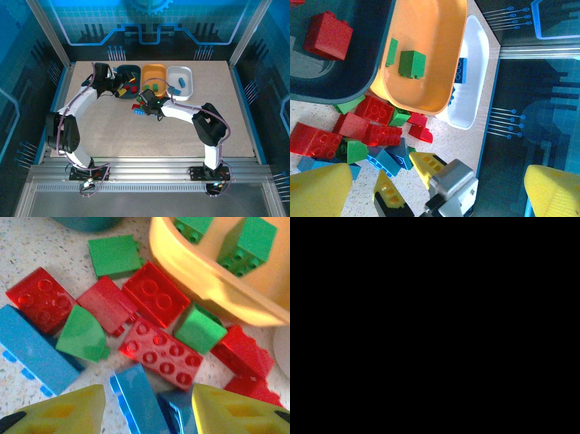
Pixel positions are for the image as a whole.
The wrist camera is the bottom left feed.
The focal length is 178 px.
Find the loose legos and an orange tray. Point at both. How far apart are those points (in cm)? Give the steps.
Loose legos: at (136, 323), depth ≈ 13.7 cm
Orange tray: at (204, 291), depth ≈ 13.6 cm
Difference across the image ≈ 5.8 cm
Depth difference = 13.7 - 13.6 = 0.1 cm
Distance = sqrt(difference across the image^2 + depth difference^2) = sqrt(5.8^2 + 0.1^2) = 5.8 cm
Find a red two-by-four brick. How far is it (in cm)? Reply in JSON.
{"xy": [161, 352], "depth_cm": 13.7}
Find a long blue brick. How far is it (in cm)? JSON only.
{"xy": [36, 352], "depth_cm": 10.8}
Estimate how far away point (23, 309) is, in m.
0.12
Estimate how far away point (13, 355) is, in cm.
10.6
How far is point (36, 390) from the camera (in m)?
0.13
